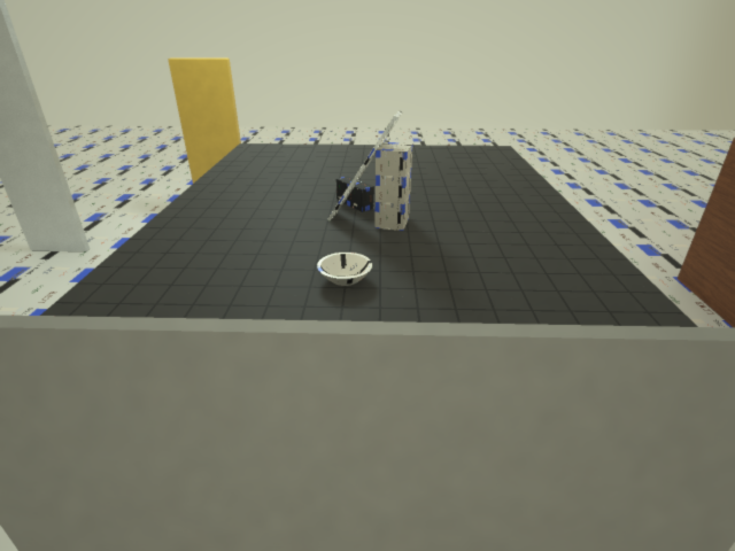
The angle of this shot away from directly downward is 60 degrees.
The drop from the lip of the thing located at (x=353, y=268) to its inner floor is 2.3 cm.
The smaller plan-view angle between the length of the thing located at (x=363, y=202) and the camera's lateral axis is 51 degrees.
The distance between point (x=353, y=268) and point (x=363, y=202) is 26.6 cm.
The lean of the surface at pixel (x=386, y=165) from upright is 0 degrees.
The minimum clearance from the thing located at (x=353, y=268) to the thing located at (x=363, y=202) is 24.2 cm.
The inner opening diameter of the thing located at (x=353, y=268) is 7.7 cm.
